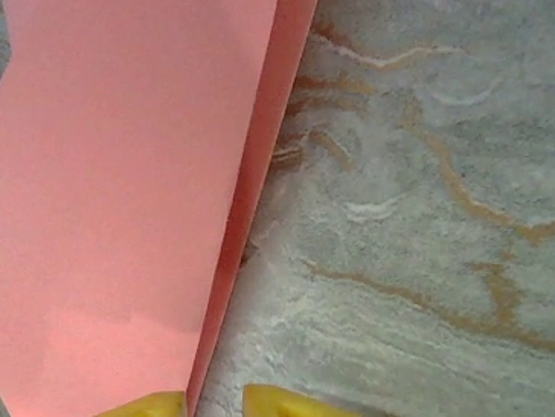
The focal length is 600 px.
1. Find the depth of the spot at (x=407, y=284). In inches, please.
Close to 3.5 inches.
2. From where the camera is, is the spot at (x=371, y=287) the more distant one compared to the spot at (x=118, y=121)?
No.
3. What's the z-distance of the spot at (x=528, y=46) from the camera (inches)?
Estimated at 2.9 inches.
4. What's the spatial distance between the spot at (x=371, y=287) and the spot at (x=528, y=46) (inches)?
I get 1.6 inches.
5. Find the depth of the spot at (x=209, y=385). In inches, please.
Roughly 4.8 inches.
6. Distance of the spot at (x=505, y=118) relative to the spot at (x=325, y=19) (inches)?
roughly 1.1 inches
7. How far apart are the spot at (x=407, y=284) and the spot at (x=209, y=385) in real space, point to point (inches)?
Estimated: 2.1 inches.
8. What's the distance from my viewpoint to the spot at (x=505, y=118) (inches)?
It's about 3.0 inches away.
